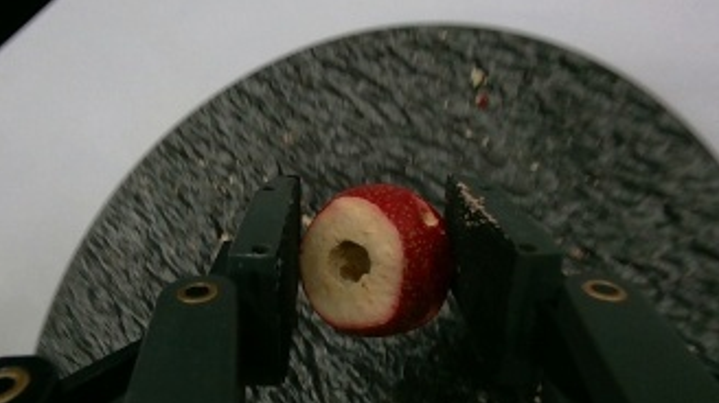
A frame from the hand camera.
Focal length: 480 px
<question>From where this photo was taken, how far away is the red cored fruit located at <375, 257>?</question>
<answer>~8.5 cm.</answer>
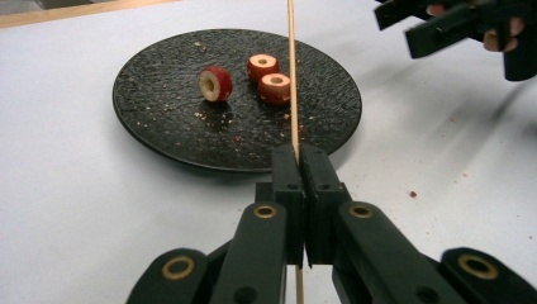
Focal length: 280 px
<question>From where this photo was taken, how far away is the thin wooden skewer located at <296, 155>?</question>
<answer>~10.5 cm.</answer>
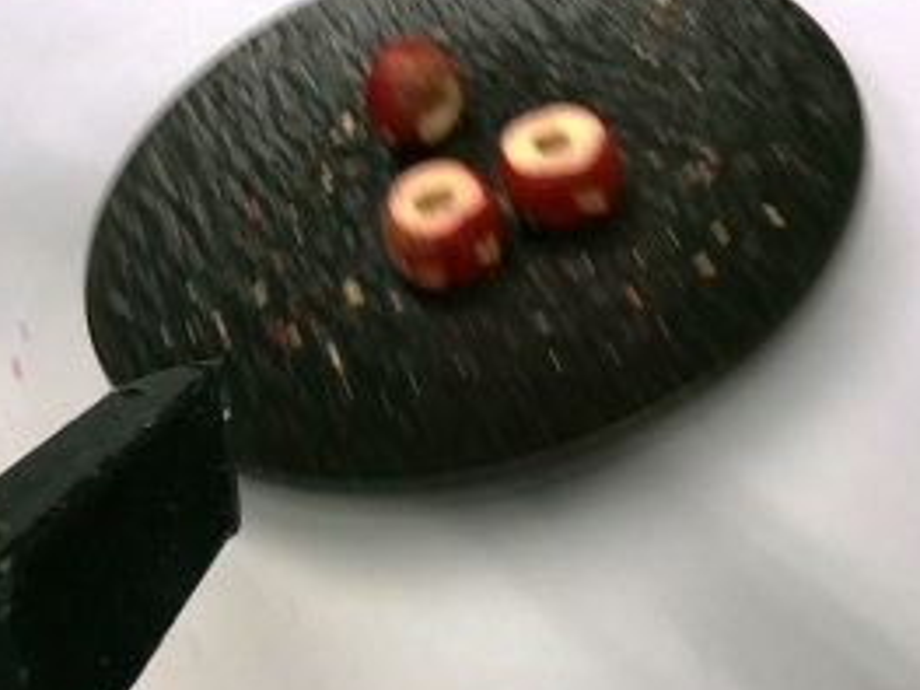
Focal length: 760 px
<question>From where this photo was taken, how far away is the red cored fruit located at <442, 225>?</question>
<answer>~17.9 cm.</answer>
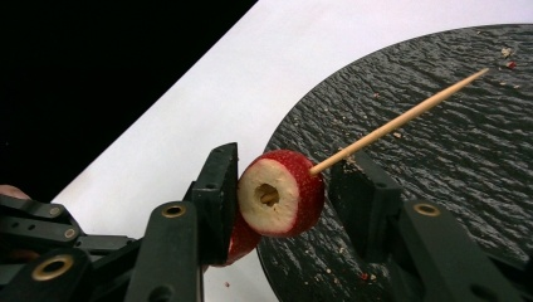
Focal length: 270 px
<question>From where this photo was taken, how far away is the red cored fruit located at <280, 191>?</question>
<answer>~8.5 cm.</answer>
